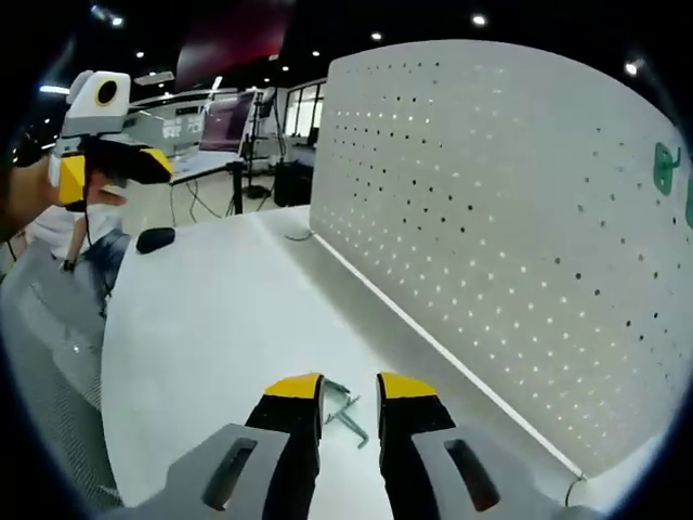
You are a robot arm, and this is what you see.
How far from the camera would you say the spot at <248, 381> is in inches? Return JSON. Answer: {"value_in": 7.7}
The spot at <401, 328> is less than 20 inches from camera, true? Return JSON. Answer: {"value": true}
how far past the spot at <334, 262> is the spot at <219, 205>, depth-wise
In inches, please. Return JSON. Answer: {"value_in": 81.4}
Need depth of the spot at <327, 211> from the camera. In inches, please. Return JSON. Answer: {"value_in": 16.3}
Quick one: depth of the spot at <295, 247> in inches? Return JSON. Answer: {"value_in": 16.9}
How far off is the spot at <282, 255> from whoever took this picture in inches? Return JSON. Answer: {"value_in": 15.8}
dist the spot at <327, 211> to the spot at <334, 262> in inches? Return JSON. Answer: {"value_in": 3.8}
